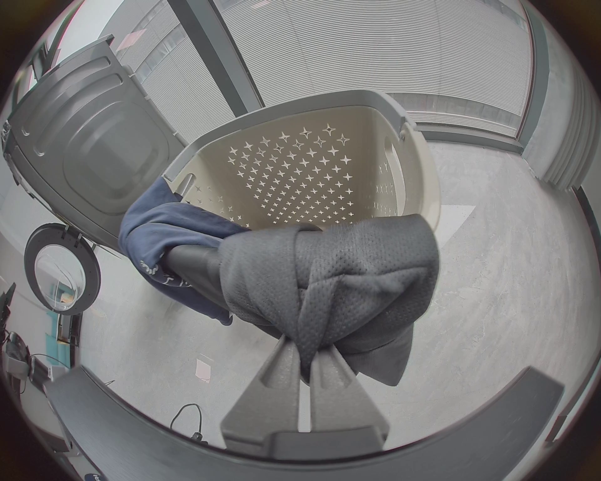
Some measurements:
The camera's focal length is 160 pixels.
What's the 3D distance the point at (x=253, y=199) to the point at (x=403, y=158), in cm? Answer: distance from the point at (x=253, y=199) to the point at (x=403, y=158) is roughly 39 cm
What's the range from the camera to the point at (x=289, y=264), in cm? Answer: The range from the camera to the point at (x=289, y=264) is 7 cm.
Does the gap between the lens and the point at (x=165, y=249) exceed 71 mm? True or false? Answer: true
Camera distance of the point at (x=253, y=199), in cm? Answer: The distance from the camera to the point at (x=253, y=199) is 43 cm.
